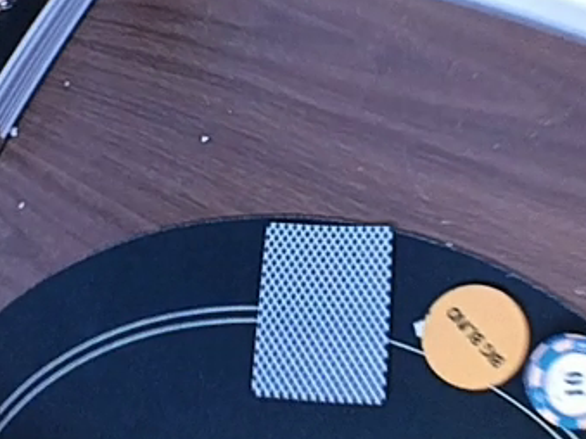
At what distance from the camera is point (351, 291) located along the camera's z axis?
277 mm

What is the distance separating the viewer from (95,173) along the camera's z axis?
1.076 ft

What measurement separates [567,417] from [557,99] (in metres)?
0.166

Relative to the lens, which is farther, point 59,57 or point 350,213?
point 59,57

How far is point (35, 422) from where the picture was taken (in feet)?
0.940

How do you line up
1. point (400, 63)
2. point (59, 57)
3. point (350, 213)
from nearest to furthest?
1. point (350, 213)
2. point (400, 63)
3. point (59, 57)

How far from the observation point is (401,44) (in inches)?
12.47

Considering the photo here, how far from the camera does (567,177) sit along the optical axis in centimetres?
27.6

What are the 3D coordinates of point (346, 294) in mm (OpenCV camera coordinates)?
(25, 36, 276)

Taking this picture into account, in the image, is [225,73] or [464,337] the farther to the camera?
[225,73]

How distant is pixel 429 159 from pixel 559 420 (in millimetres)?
143

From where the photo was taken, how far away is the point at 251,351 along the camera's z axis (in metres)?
0.278

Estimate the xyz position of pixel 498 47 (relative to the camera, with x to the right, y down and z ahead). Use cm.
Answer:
(11.5, -9.6, 30.5)

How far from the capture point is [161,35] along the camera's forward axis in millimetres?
351

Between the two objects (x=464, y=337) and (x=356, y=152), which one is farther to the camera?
(x=356, y=152)

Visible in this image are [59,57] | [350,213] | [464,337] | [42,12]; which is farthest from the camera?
[59,57]

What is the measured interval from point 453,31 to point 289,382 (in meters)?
0.210

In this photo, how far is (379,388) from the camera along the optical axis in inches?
10.25

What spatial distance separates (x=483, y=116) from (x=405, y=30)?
70 mm

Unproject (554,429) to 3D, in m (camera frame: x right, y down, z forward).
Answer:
(0.117, 0.098, 0.239)

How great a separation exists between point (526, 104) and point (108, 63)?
9.96 inches

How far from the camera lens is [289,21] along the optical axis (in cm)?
33.6

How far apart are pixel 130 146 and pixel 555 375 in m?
0.255
